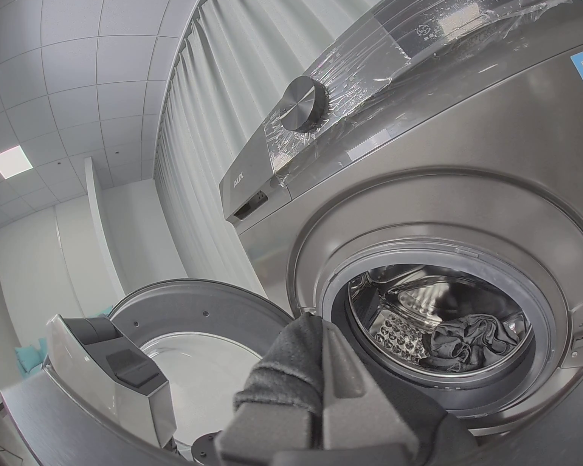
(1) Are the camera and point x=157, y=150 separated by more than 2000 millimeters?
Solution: yes
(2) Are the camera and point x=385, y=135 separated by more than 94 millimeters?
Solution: yes
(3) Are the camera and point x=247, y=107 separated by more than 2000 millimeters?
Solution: no
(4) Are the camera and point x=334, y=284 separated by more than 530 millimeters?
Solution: no
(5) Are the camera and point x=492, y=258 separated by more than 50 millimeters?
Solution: yes
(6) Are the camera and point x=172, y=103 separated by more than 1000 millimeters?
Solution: yes
